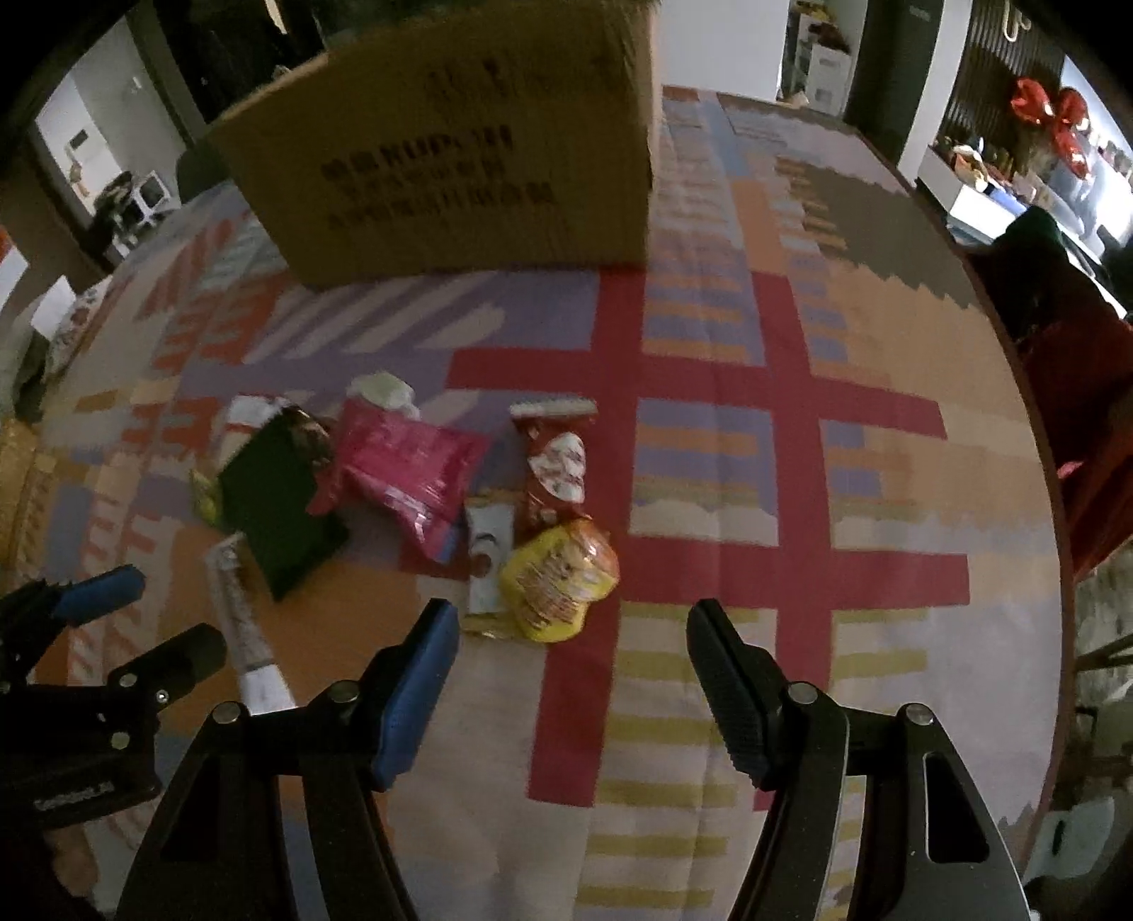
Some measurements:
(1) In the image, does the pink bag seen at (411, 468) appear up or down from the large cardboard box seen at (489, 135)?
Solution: down
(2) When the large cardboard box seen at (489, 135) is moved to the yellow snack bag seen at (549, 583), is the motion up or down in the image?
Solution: down
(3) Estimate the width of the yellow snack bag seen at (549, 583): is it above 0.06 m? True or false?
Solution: false
